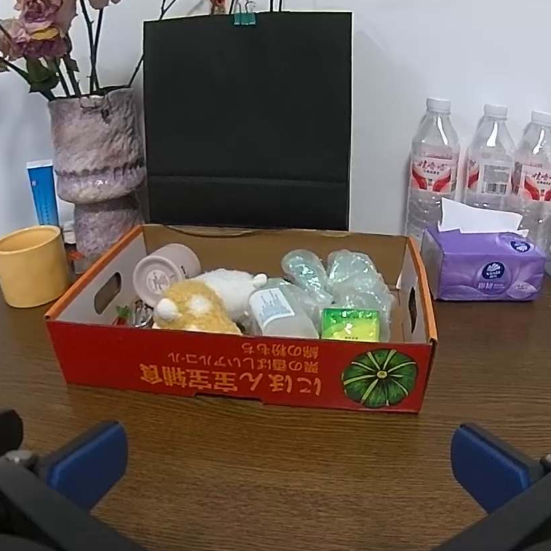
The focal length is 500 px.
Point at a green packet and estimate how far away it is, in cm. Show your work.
Pixel: (358, 325)
Edge pixels: (321, 322), (379, 326)
Span in pixels = sqrt((379 - 321)^2 + (326 - 322)^2) = 58 px
Actual span ≈ 5.1 cm
Depth = focal length * actual span / span in pixels = 500 * 5.1 / 58 = 44.0 cm
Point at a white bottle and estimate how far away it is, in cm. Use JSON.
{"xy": [436, 150], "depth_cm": 60.4}
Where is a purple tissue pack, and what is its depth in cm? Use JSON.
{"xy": [463, 265], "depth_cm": 55.1}
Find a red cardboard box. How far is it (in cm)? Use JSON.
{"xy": [329, 374], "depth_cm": 38.8}
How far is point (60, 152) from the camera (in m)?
0.60
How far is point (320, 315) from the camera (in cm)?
43.1
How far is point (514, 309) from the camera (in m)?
0.56
